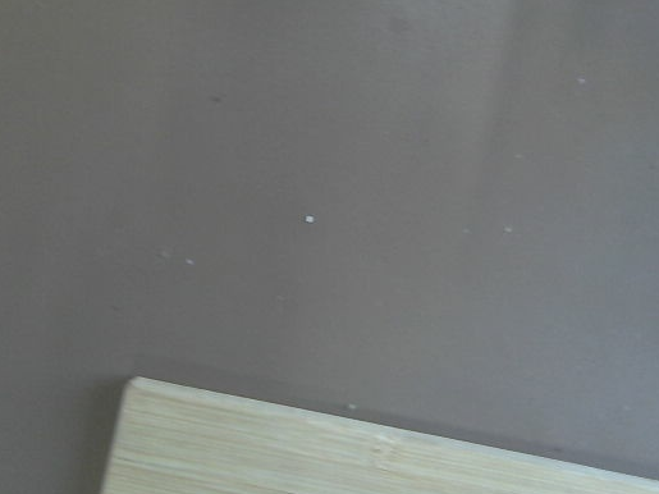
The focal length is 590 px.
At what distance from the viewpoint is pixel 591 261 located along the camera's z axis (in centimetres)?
34.4

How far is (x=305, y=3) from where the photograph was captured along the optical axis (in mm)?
338

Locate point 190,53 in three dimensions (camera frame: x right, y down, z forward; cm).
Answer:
(-8.0, -11.2, 33.7)

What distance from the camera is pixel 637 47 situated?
0.34 m

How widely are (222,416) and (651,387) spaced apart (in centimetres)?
24.5

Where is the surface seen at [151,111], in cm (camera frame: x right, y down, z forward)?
(-10.2, -7.8, 33.7)

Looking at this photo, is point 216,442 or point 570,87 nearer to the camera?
point 216,442

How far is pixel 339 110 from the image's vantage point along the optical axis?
0.34 metres

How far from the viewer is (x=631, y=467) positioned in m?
0.34

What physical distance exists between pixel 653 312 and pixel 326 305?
188 millimetres

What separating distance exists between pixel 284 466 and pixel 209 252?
125 mm

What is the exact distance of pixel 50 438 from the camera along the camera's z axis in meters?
0.34

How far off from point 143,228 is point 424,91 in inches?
7.06

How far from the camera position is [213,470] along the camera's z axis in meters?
0.32

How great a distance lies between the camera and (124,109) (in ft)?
1.10

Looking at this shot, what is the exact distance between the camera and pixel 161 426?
12.64 inches

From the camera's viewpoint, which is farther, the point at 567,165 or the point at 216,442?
the point at 567,165

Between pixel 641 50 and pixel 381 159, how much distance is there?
164mm

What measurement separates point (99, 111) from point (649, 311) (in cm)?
33.7

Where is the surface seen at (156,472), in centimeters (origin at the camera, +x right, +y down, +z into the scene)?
(-9.3, 12.2, 32.1)
